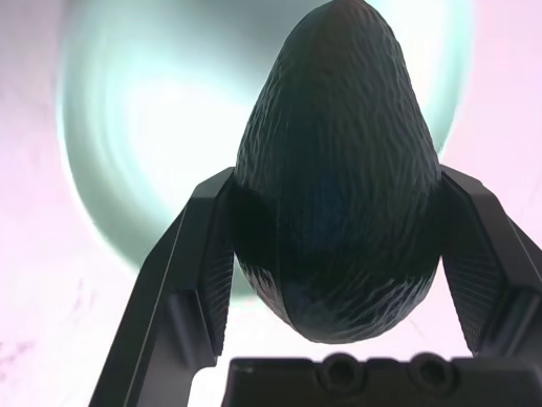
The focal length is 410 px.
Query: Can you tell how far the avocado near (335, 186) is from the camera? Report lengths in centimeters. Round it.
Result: Roughly 9 centimeters
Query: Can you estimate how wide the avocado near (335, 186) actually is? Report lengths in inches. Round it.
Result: Roughly 2 inches
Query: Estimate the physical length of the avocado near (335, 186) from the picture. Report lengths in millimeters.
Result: Roughly 86 millimeters
